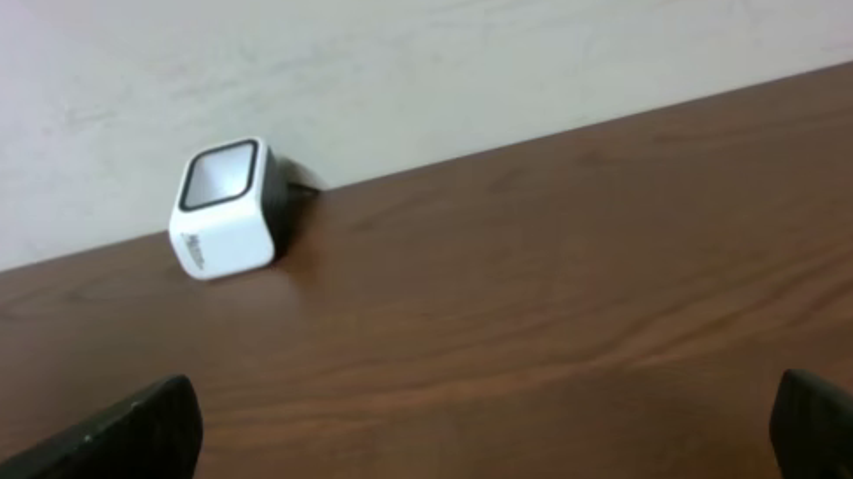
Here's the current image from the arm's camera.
The left-right offset of the scanner with respect to the end effector is 0.219 m left.
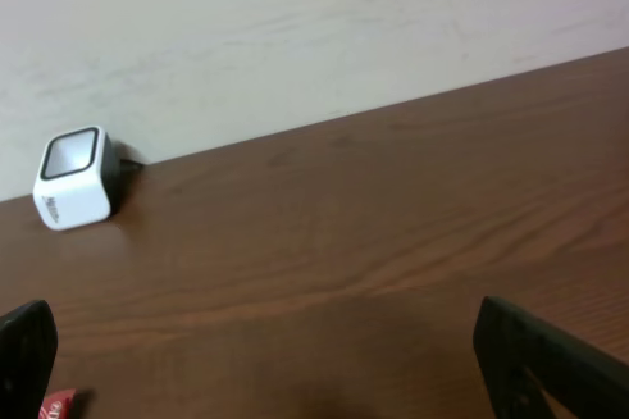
The left-right offset of the white barcode scanner with respect to the end effector is 0.219 m left.
